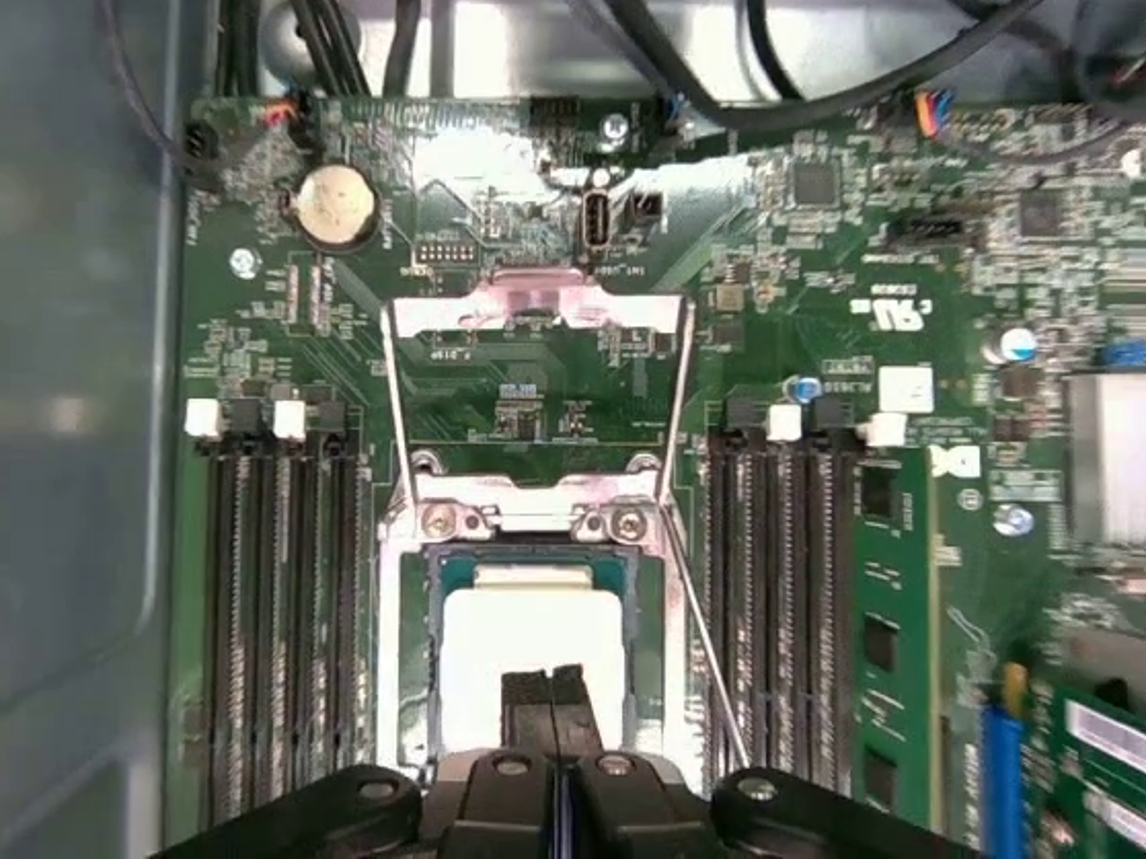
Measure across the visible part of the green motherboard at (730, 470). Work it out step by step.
Physical size ≈ 22.7 cm
Opposite edges: (179, 468), (1099, 473)
Size in the image = √((1099 - 179)² + (473 - 468)²) = 920 px
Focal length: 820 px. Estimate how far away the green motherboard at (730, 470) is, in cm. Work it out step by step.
Distance = focal length · physical size / size in the image = 820 · 22.7 / 920 = 20.2 cm
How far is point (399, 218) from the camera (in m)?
0.210
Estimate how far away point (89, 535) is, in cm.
16.9
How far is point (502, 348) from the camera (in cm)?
20.7
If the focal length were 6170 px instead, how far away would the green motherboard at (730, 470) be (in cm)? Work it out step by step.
Distance = focal length · physical size / size in the image = 6170 · 22.7 / 920 = 152.2 cm
